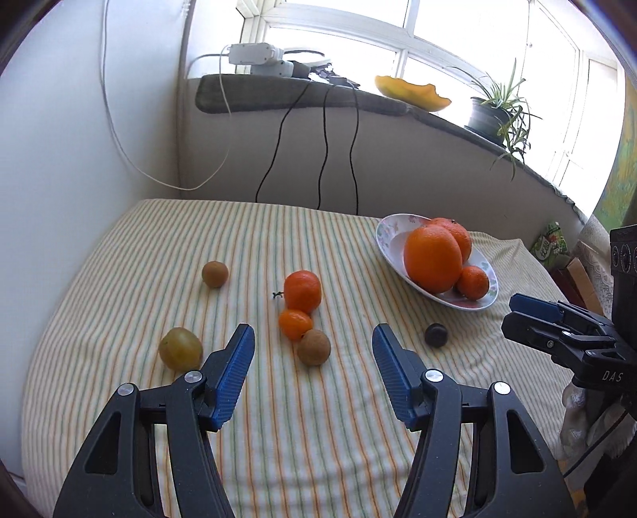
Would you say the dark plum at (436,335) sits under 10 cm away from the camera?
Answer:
nope
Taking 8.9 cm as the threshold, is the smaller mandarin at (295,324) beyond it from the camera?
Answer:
yep
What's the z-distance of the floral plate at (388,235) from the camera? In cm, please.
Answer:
29.3 cm
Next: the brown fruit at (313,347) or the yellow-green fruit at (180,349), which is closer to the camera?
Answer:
the yellow-green fruit
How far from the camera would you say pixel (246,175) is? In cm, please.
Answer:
45.6 cm
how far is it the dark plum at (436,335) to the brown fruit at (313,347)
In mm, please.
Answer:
118 mm
